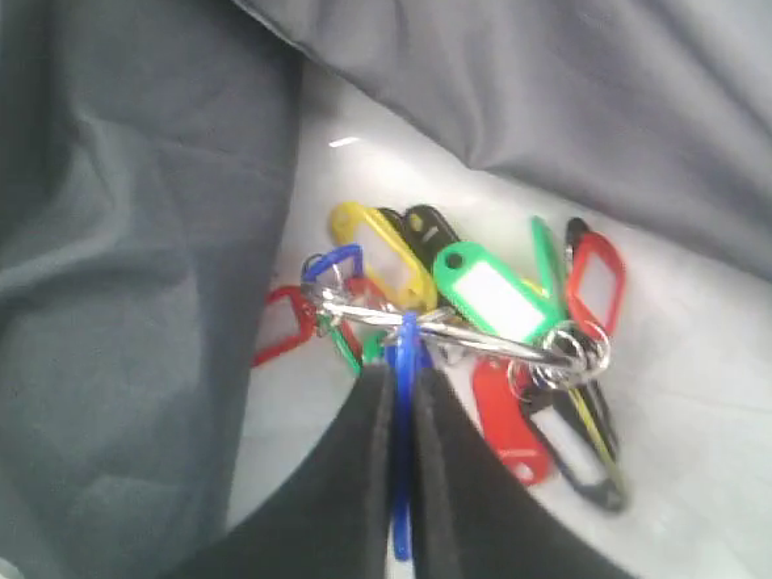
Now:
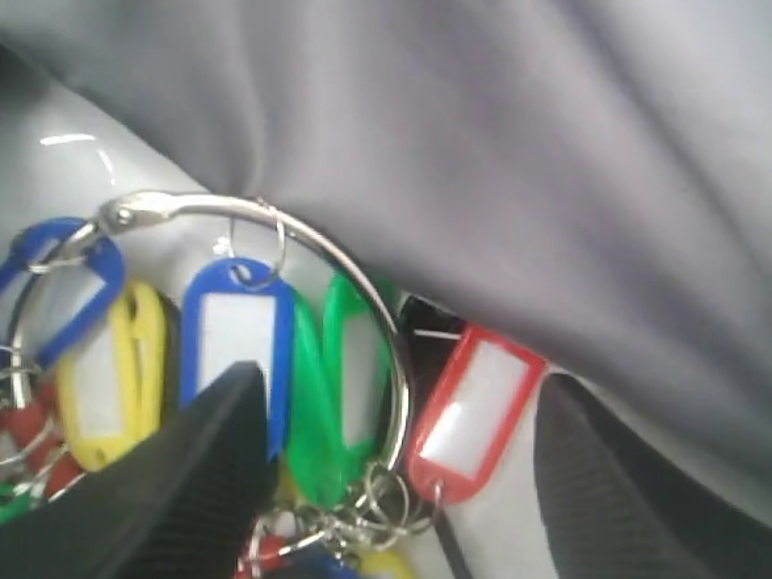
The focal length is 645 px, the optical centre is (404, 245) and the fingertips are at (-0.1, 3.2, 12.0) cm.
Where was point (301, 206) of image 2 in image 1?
[508, 162]
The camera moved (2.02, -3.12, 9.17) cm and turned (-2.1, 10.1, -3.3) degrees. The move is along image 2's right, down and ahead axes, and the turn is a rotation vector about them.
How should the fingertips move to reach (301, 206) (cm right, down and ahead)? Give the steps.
Match in image 1: (508, 162)
Lens distortion: small
Corrected for the turn = (508, 162) rotated by (2.1, -10.1, 3.3) degrees = (399, 142)
Parallax in x = 399 − 301 = 98 px
Pixels from centre = 399 − 404 = -5 px
Depth = (focal length × move right − pixels from centre × move ahead) / parallax = (645 × 2.02 − (-5) × 9.17) / 98 = (1302.9 − (-45.85)) / 98 = 1348.75 / 98 = 13.8 cm
Right of the camera = (x − centre x) × depth / focal length = (301 − 404) × 13.8 / 645 = -2.2 cm
Down from the camera = (y − centre y) × depth / focal length = (206 − 245) × 13.8 / 645 = -0.8 cm
From the fingertips = (right, down, depth) − fingertips = (-2.2, -0.8, 13.8) − (-0.1, 3.2, 12.0) = (-2.1, -4.0, 1.8) cm
If I closed now, would that point be between the fingertips? no
